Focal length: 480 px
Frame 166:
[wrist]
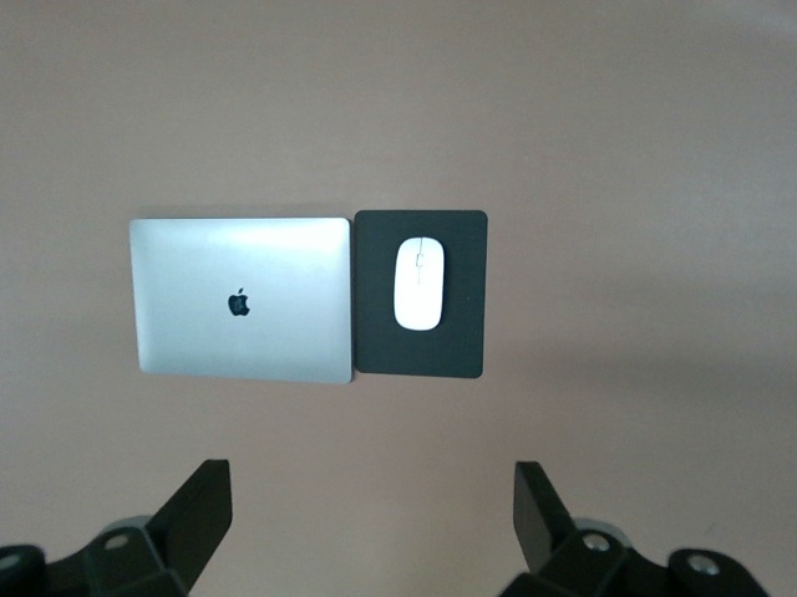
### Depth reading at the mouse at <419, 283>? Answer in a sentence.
It's roughly 594 mm from the lens.

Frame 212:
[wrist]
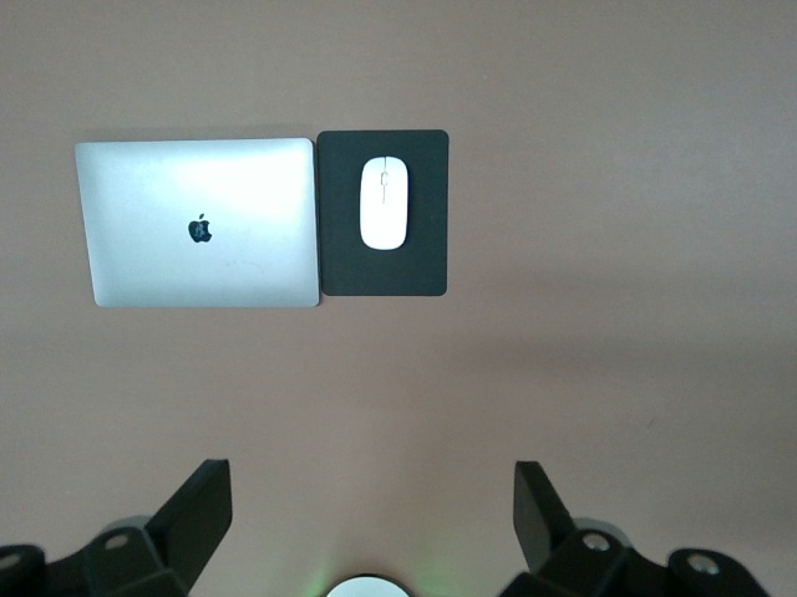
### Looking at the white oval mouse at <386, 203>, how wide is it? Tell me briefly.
Somewhere near 59 mm.

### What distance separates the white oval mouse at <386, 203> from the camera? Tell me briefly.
Maybe 604 mm.

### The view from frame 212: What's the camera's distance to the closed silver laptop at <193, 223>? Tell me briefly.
Looks like 617 mm.

